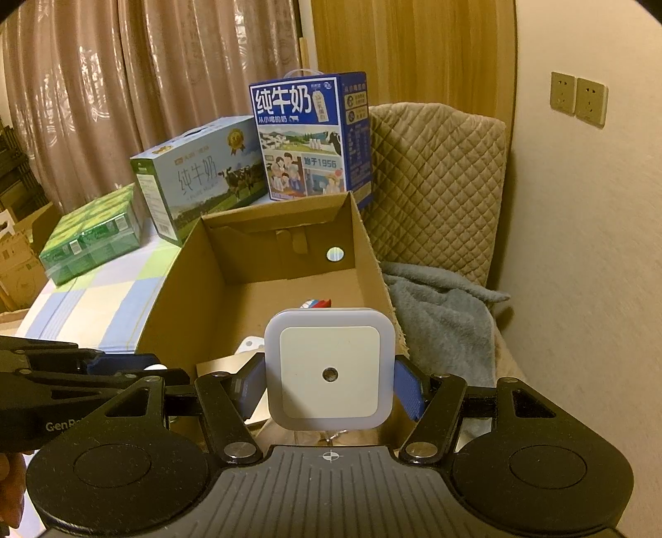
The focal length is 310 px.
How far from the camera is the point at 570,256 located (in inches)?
21.09

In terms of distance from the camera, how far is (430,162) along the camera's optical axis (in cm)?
63.6

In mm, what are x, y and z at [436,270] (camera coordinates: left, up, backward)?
(-271, 40, -764)

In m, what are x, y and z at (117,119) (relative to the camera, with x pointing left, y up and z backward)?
(1.123, 0.877, -1.158)

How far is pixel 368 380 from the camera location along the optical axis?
13.0cm

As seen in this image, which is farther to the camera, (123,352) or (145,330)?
(123,352)

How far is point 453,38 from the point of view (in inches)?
19.30

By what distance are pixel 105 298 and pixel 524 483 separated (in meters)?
0.651

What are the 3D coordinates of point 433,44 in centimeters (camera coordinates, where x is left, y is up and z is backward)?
(-22.8, 53.9, -50.2)

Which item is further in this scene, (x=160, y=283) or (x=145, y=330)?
(x=160, y=283)

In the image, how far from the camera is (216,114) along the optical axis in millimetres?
1231

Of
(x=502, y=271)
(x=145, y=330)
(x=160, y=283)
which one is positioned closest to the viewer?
(x=145, y=330)

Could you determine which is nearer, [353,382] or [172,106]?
[353,382]

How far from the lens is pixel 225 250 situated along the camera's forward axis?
1.401ft

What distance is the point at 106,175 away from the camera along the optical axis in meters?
1.346

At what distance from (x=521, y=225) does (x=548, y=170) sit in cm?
19.0

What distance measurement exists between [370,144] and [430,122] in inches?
6.51

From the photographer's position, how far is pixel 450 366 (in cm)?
61.5

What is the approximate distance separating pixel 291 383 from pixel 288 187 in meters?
0.576

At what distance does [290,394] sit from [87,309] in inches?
22.47

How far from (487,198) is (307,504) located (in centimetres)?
79.2

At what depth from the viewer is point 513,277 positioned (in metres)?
0.788

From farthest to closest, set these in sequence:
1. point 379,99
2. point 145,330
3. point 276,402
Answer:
point 379,99, point 145,330, point 276,402
